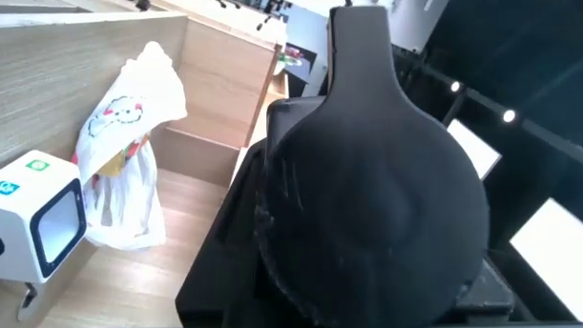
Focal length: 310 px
Input: Checking: how far is the point at (x=165, y=280) from my camera right now, in centimetres? Return JSON.
Output: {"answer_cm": 67.1}
Input: For this image, determine the depth of the point at (x=125, y=30). In centimetres, please. Return JSON.
Output: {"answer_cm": 50.5}
Input: From the camera's point of view, which is nearer: the point at (x=135, y=76) or the point at (x=141, y=43)? Return JSON.
Output: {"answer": "point at (x=135, y=76)"}
Input: From the camera, how far is the point at (x=127, y=120), in centimetres? Return JSON.
Output: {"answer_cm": 45.1}
Input: Report the depth value at the point at (x=76, y=152). In centimetres, please. Return JSON.
Output: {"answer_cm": 43.2}
